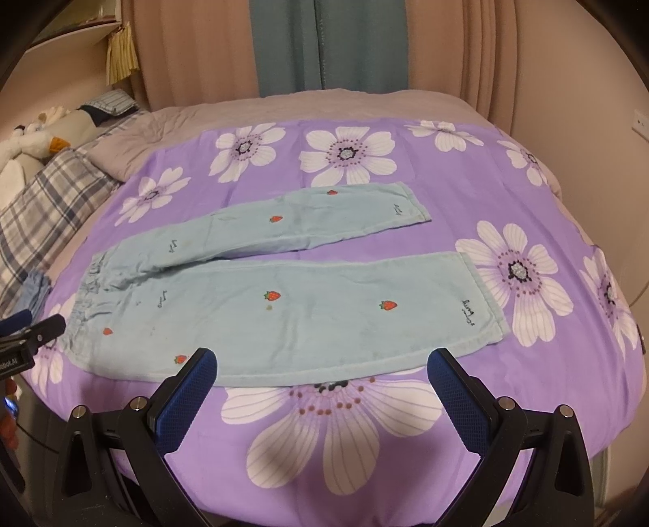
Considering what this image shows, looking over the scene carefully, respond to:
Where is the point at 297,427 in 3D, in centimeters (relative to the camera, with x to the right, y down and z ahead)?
(-2.5, 14.3, 20.7)

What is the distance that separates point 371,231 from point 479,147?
0.447 m

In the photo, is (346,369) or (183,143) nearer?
(346,369)

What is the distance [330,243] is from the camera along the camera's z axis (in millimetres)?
382

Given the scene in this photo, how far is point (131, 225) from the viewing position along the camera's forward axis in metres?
0.490

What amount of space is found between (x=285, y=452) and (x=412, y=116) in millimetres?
965

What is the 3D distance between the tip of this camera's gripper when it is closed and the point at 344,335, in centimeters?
14.7

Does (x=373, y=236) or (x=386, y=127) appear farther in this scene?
(x=386, y=127)

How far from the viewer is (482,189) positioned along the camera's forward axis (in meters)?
0.454

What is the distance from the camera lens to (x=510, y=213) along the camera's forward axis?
405mm

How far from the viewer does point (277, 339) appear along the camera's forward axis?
0.273 metres

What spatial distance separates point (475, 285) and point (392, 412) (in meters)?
0.210

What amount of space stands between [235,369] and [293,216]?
0.275m

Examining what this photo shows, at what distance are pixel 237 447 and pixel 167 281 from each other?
27.0 centimetres

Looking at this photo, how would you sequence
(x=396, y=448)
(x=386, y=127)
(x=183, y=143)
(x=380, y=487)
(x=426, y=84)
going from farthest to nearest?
(x=426, y=84) > (x=183, y=143) > (x=386, y=127) > (x=396, y=448) > (x=380, y=487)

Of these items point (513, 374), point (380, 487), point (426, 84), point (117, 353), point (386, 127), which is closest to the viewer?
point (380, 487)

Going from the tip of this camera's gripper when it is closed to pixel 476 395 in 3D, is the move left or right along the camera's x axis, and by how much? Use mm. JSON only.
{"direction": "right", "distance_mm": 52}

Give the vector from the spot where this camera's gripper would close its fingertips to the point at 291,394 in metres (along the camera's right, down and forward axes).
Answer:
(-0.034, 0.080, 0.101)

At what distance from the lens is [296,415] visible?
0.215 meters

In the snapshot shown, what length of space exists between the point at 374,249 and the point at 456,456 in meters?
0.296

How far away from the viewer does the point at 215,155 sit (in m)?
0.622

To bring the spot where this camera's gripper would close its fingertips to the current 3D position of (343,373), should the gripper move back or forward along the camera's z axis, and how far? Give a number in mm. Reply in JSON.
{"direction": "forward", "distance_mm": 112}

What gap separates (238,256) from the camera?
0.362 meters

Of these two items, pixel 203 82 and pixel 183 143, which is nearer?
pixel 183 143

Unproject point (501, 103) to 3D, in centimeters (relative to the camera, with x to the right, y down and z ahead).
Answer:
(103.7, -101.6, 90.5)

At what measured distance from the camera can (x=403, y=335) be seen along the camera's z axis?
26.5cm

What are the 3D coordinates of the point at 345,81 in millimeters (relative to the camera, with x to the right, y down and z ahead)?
(117, -1045, 1028)
